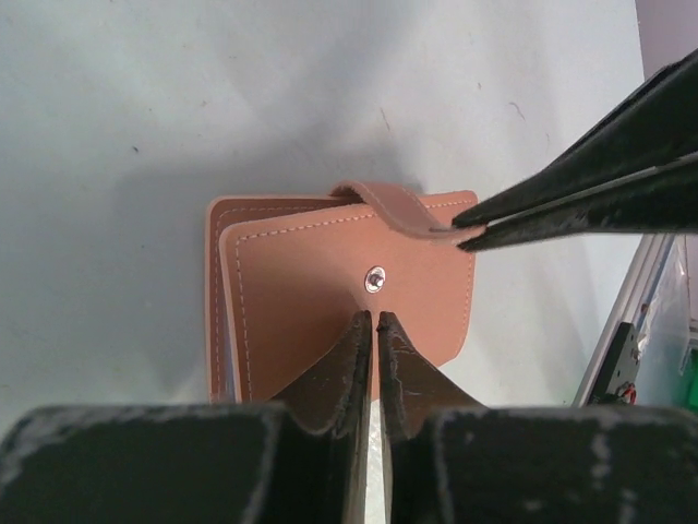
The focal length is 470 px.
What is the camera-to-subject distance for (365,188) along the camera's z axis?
0.147 m

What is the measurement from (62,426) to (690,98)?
0.106 meters

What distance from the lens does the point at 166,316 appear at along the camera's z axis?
0.432 feet

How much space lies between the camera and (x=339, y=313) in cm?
14.1

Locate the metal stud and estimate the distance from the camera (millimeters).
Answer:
[375,280], 150 millimeters

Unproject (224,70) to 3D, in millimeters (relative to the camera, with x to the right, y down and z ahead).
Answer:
(-35, -54, 134)

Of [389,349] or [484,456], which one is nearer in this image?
[484,456]

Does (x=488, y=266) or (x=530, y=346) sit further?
(x=530, y=346)

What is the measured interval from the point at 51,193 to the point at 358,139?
0.323ft

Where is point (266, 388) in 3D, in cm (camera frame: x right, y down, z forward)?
(-2.2, 3.4, 12.8)

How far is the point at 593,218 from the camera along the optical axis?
0.103 metres

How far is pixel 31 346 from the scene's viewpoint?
111 mm

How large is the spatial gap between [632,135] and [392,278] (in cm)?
8.2

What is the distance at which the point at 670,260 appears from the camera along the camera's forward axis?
494 mm

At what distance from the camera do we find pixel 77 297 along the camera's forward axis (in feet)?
0.383

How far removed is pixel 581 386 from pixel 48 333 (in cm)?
37.1

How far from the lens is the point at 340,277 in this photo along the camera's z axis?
0.457ft
